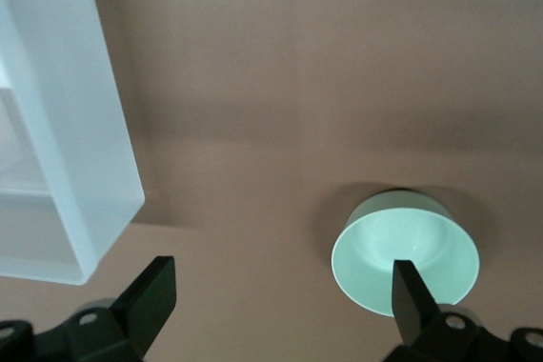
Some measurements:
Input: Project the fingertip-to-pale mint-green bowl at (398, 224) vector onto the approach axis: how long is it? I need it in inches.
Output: 6.9
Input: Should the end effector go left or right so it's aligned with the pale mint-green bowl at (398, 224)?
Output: right
